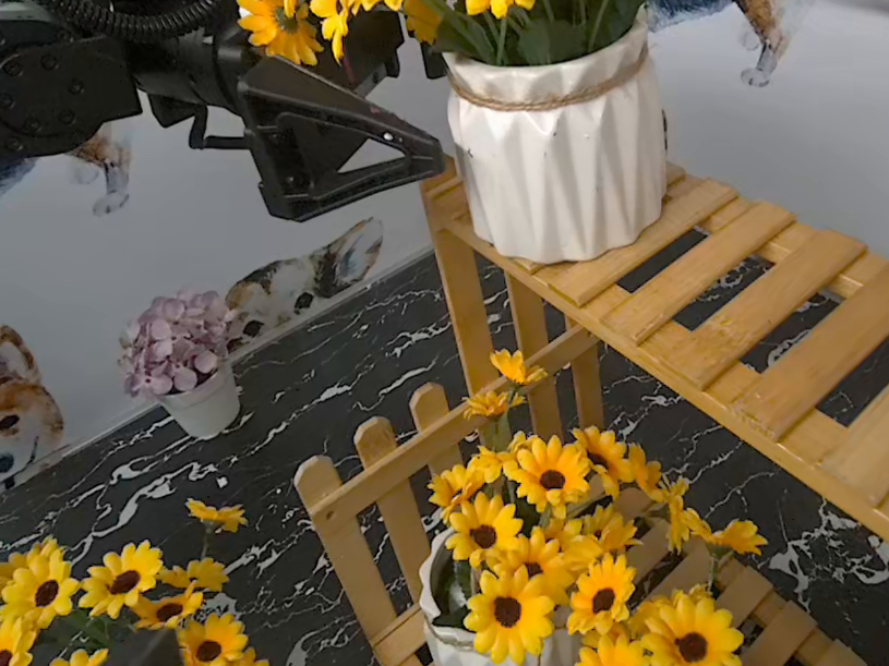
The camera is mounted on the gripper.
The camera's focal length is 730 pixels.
Does the white pot at (563, 168) fit in 41 mm of space side to side?
=> No
